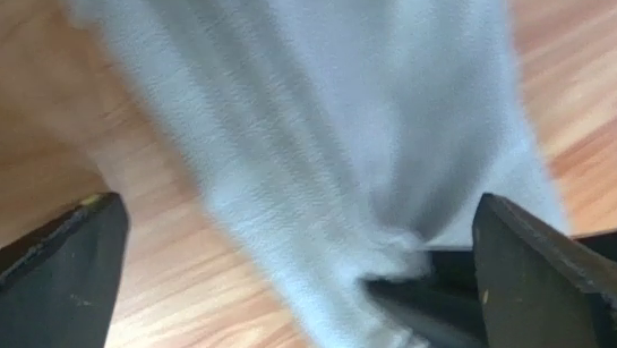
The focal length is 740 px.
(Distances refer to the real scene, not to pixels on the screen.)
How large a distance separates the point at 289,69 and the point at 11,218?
0.06m

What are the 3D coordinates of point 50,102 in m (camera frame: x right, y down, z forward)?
(-0.048, -0.013, 0.135)

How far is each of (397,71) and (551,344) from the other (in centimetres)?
9.0

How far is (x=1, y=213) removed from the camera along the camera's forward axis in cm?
13.9

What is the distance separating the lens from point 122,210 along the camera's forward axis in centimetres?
14.9

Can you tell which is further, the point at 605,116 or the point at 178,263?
the point at 605,116

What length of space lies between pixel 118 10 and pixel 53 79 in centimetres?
1.7

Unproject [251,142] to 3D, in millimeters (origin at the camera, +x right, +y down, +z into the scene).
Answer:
(-12, -7, 160)

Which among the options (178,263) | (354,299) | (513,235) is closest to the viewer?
(513,235)

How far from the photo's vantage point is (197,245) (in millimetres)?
174

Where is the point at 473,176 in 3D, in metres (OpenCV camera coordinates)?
(0.047, 0.000, 0.211)

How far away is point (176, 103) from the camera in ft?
0.49

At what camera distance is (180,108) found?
150 millimetres

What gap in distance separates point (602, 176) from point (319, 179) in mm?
171

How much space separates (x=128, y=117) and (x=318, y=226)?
5.6cm

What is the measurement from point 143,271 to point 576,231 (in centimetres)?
20.0

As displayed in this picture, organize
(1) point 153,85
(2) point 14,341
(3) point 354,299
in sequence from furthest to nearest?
(3) point 354,299 → (1) point 153,85 → (2) point 14,341

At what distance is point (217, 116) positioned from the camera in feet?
0.50

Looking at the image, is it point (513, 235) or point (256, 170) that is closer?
point (513, 235)

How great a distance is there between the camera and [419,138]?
0.19 m

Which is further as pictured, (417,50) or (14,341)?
(417,50)

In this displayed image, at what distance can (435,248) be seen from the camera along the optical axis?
0.20m

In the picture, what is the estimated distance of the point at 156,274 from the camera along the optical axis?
17.0 centimetres
